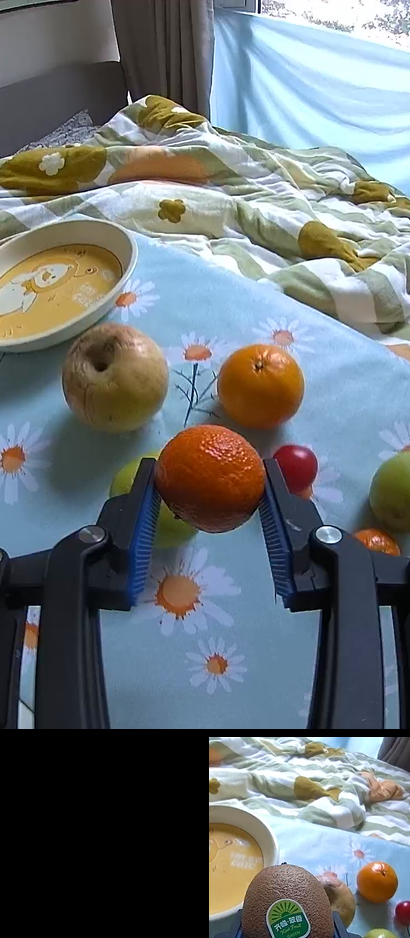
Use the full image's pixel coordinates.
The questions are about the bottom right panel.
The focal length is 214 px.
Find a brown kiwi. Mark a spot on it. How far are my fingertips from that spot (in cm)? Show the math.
Where the fingertips would meet: at (288, 916), depth ≈ 13.1 cm
Brown kiwi: at (287, 919), depth ≈ 9.0 cm
Forward = object depth - fingertip depth = 9.0 - 13.1 = -4.1 cm
Right of the fingertips ≈ 0.0 cm
Down from the fingertips ≈ -0.9 cm
Total distance = sqrt(forward^2 + right^2 + down^2) = sqrt((-4.1)^2 + 0.0^2 + (-0.9)^2) = 4.2 cm
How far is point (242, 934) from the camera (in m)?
0.10
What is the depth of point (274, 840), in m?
0.28
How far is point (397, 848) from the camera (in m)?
0.36
